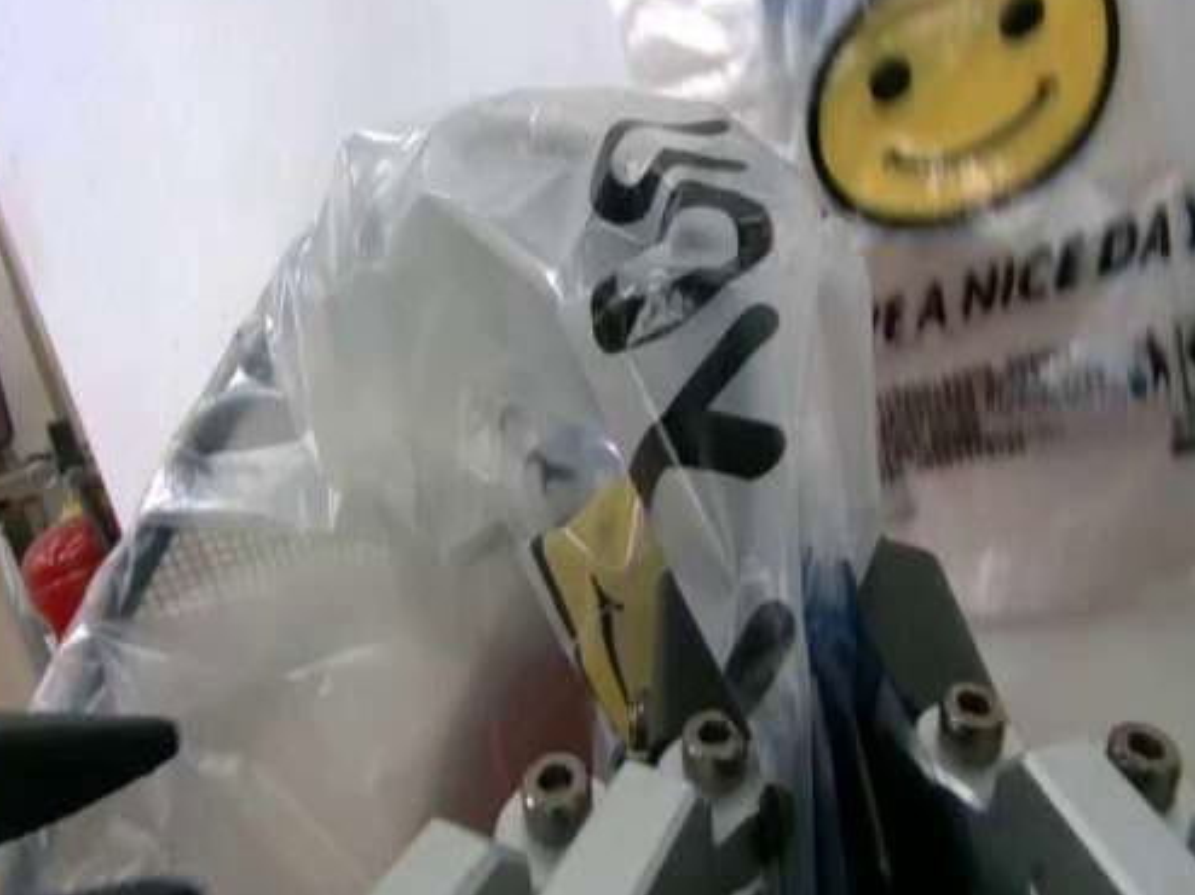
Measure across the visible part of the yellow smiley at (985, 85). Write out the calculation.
Physical span: about 11.9 cm
Opposite edges: (816, 85), (1111, 85)
Span in the image = 1111 - 816 = 295 px
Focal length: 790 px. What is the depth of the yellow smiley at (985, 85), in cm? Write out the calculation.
Depth = focal length * physical span / span in the image = 790 * 11.9 / 295 = 31.9 cm
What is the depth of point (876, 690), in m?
0.102
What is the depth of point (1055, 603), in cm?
37.2
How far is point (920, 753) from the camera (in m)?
0.092
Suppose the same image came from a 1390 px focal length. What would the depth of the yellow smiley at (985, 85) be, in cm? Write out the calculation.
Depth = focal length * physical span / span in the image = 1390 * 11.9 / 295 = 56.1 cm
